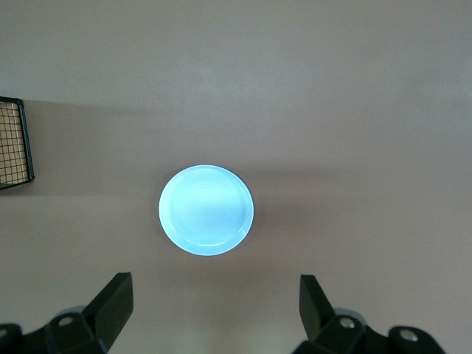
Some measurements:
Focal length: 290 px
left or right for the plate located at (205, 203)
left
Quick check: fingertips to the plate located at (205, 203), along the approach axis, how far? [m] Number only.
0.416
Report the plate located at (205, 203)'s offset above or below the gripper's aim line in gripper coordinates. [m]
down 0.039
